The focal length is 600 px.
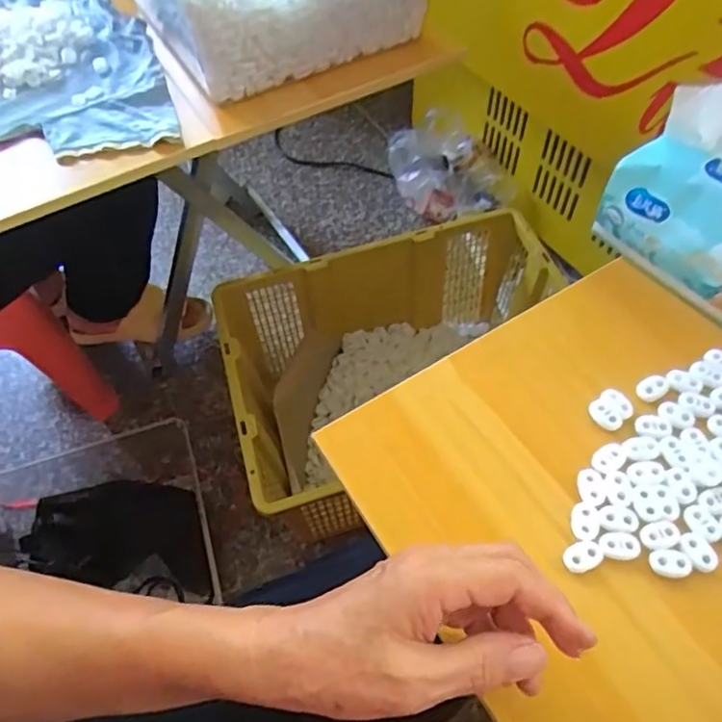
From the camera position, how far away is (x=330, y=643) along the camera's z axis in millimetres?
261

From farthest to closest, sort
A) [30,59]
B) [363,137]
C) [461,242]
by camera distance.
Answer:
1. [363,137]
2. [461,242]
3. [30,59]

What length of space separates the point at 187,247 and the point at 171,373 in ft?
0.943

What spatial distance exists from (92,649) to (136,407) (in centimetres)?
76.5

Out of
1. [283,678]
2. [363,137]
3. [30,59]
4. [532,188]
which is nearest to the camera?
[283,678]

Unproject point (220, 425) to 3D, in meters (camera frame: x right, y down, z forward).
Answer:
(-0.231, 0.107, 0.988)

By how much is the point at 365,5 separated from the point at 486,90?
1.695 ft

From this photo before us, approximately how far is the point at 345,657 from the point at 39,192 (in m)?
0.501

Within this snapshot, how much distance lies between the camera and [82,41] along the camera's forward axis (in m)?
0.633

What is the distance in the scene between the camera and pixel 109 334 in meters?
0.993

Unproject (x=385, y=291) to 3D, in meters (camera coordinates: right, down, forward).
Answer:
(0.038, -0.109, 0.936)

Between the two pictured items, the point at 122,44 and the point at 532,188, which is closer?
the point at 122,44

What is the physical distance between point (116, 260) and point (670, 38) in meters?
0.750

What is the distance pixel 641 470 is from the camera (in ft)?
1.228

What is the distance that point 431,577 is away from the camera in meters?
0.266

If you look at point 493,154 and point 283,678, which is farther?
point 493,154

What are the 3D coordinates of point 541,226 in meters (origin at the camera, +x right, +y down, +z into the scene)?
(0.340, -0.253, 1.130)

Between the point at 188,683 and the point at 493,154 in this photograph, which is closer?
the point at 188,683

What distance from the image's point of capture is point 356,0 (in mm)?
572

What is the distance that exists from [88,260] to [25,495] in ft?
1.313

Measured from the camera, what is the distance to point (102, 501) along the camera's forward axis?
0.927 meters

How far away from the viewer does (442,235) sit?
2.923ft

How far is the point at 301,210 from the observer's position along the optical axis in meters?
1.248
